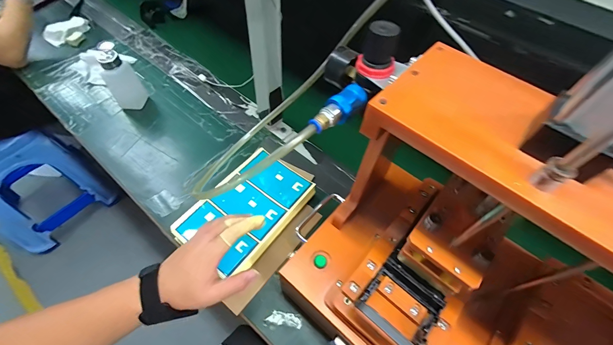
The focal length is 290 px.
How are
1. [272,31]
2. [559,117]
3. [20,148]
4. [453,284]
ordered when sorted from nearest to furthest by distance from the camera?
[559,117]
[453,284]
[272,31]
[20,148]

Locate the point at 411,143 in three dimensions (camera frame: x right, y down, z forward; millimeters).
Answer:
(83, -23, 226)

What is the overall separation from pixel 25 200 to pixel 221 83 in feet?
4.38

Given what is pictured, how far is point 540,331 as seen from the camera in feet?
1.07

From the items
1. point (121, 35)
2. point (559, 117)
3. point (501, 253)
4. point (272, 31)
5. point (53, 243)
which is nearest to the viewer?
point (559, 117)

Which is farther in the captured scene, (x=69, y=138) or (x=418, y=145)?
(x=69, y=138)

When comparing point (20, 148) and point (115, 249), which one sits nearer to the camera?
point (20, 148)

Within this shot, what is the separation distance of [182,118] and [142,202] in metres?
0.23

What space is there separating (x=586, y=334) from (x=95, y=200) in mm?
1561

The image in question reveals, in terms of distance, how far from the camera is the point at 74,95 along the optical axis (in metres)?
0.74

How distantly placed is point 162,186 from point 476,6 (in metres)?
1.18

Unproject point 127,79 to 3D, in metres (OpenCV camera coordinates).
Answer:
(-0.436, -0.228, 0.697)

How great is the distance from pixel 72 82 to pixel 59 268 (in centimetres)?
102.1

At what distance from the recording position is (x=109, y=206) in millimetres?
1357

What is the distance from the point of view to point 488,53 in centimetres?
102.2

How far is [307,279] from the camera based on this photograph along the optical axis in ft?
1.26

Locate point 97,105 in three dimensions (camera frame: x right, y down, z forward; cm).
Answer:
(-53.2, -17.1, 72.7)

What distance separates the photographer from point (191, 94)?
2.434 ft

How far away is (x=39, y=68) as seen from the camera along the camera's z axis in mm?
778

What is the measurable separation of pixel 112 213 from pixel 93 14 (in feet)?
2.83

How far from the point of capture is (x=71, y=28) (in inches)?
33.57

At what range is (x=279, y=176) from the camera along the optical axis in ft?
1.84

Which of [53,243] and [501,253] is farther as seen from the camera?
[53,243]
